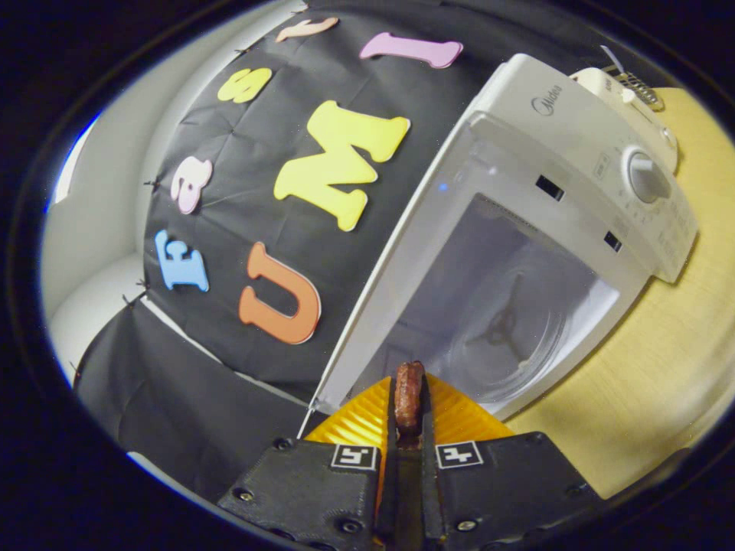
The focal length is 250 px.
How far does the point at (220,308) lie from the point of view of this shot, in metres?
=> Depth: 0.769 m.
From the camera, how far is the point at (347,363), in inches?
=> 7.6 in.
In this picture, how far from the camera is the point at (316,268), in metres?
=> Close to 0.697 m.
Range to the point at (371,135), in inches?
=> 21.6 in or so.
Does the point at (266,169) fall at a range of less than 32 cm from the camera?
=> no
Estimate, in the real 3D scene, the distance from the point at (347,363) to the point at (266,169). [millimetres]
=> About 722 mm.
